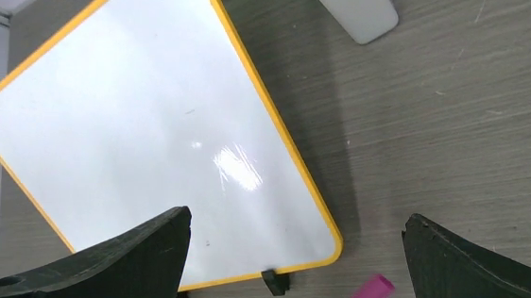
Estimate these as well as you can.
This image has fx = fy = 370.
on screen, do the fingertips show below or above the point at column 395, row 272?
Above.
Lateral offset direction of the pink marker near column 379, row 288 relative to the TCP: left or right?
Right.
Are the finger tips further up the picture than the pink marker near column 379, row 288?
Yes.
